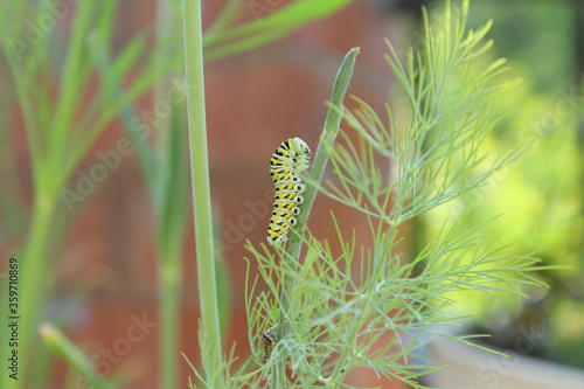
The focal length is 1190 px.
Which is closest to the camera between the vertical plant stem at (311, 195) and the caterpillar body segment at (286, 187)?
[A] the caterpillar body segment
[B] the vertical plant stem
Answer: B
Estimate the real-world distance between the vertical plant stem at (311, 195) and the caterpillar body segment at (286, 187).
[A] 1.3 centimeters
[B] 2.6 centimeters
[C] 5.3 centimeters
[D] 0.6 centimeters
Answer: C
